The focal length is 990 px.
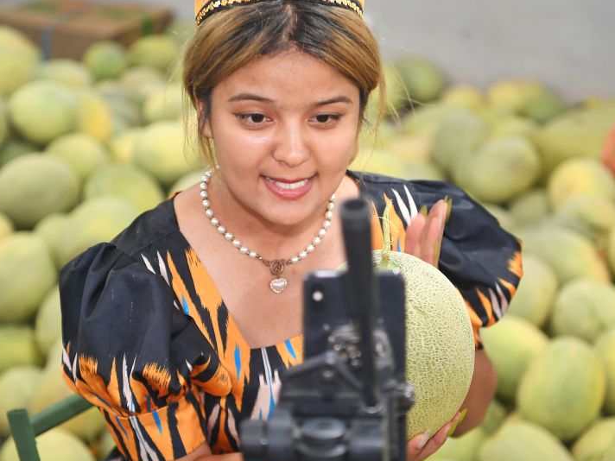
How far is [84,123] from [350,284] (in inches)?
116

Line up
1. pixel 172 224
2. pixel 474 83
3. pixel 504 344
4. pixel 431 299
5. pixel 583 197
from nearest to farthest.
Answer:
pixel 431 299, pixel 172 224, pixel 504 344, pixel 583 197, pixel 474 83

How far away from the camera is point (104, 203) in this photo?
9.68ft

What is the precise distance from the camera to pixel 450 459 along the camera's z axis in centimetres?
237

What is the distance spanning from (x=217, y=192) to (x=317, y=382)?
34.7 inches

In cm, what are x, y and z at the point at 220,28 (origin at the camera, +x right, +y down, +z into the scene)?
(-12, -29, 140)

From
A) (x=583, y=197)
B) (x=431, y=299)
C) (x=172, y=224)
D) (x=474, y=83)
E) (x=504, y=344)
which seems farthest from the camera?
(x=474, y=83)

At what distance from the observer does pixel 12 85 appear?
3579mm

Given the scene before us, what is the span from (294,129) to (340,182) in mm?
315

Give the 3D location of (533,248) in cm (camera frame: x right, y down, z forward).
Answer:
(67, 5, 293)

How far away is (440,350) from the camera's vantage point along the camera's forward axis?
131cm

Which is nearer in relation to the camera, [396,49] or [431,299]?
[431,299]

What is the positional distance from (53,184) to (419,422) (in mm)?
2085

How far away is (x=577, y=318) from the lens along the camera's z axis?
263 centimetres

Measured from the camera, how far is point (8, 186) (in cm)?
314

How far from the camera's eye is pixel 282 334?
158 centimetres

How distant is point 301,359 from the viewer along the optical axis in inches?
61.5

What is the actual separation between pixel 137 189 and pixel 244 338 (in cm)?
171

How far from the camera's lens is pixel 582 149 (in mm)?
3493

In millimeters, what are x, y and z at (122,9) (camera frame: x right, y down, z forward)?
(-1022, -1223, 5474)

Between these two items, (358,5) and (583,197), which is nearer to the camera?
(358,5)

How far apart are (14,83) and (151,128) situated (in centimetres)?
58

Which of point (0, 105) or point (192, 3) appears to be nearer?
point (0, 105)
